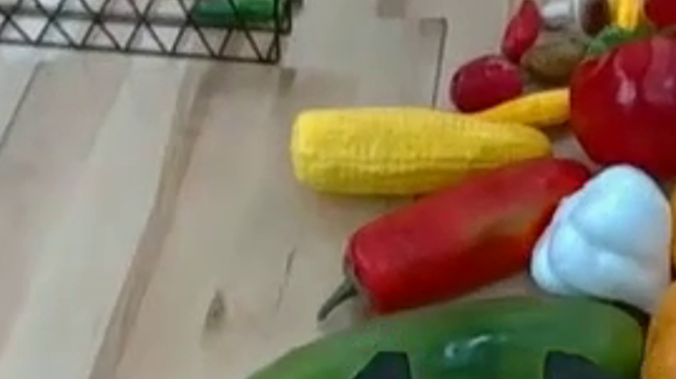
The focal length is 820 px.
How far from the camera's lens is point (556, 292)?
31.9 centimetres

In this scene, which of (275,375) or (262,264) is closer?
(275,375)

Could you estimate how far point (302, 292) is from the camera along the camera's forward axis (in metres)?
0.365

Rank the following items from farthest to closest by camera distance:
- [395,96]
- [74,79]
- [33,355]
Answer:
[74,79]
[395,96]
[33,355]

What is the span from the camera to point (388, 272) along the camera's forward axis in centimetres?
33.2

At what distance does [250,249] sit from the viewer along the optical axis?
0.383 metres

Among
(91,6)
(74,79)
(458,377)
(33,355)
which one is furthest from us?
(91,6)

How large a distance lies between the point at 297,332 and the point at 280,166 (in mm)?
95

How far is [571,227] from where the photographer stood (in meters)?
0.311

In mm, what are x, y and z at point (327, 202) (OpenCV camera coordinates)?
(-4, 7, 395)

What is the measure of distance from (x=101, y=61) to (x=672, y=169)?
0.316m

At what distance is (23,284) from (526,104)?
25.3 centimetres

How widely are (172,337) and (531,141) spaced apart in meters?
0.184

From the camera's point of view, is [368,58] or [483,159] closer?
[483,159]

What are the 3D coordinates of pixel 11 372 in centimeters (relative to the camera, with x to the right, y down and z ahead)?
(-14.1, 8.0, 36.1)

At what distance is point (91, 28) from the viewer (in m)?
0.496

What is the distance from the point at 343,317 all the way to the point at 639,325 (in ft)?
0.408

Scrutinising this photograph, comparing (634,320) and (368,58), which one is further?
(368,58)

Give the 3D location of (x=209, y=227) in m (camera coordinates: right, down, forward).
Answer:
(-0.060, 0.019, 0.395)

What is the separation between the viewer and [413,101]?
42.8 centimetres

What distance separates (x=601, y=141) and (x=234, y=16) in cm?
22.8

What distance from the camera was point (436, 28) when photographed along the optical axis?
0.460 meters

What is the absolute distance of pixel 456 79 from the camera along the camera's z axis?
0.409 meters
